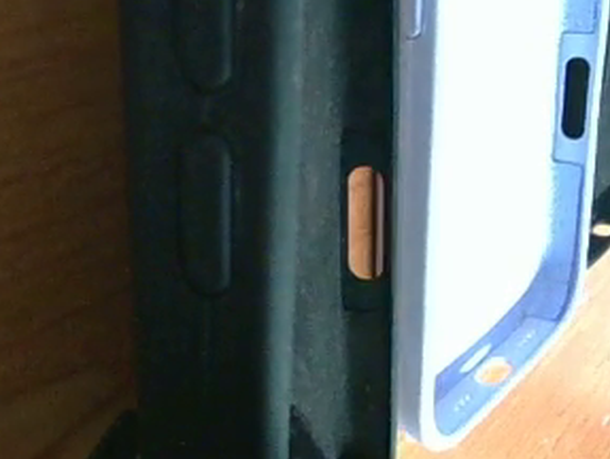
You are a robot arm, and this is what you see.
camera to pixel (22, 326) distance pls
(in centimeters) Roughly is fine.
9 cm
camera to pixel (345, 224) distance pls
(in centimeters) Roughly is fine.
12 cm
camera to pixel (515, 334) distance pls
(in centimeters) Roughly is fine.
20 cm
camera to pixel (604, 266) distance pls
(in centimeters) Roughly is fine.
28 cm
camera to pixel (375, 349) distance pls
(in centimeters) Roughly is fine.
14 cm
